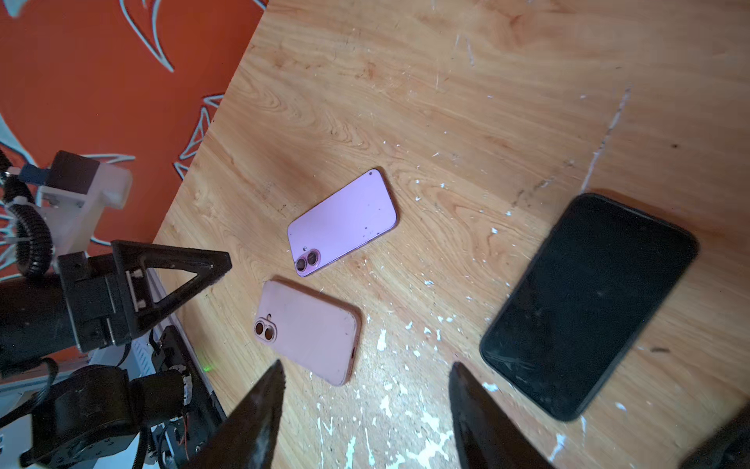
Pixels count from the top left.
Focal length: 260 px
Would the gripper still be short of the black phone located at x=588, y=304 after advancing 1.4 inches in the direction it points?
Yes.
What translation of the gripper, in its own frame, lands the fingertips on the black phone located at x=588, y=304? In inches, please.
6.4 inches to the right, then 1.8 inches down, then 3.3 inches forward.
